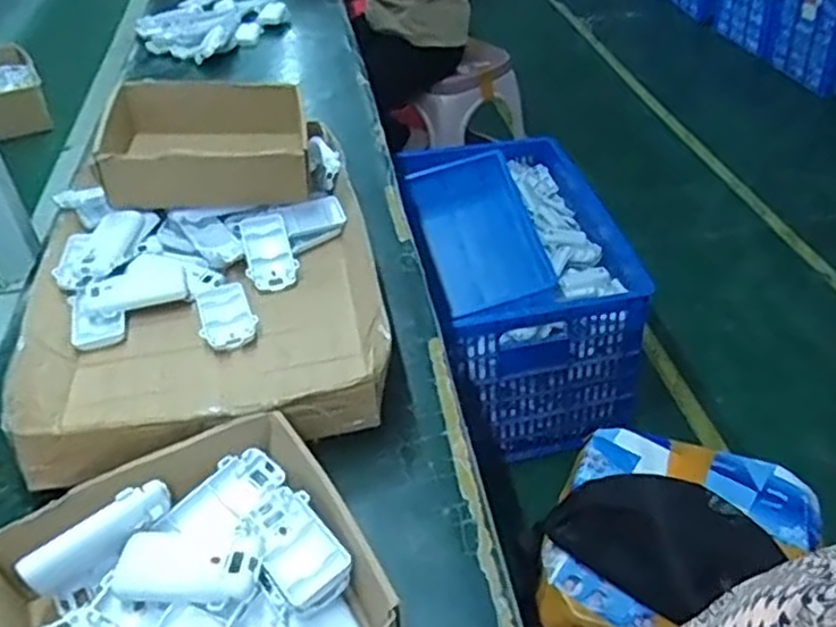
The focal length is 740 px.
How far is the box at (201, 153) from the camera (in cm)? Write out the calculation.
Opposite edges: (94, 145), (306, 145)
Physical span ≈ 24.9 cm
Apparent span = 306 − 94 = 212 px
Distance from the camera = focal length × physical span / apparent span = 740 × 24.9 / 212 = 86.9 cm
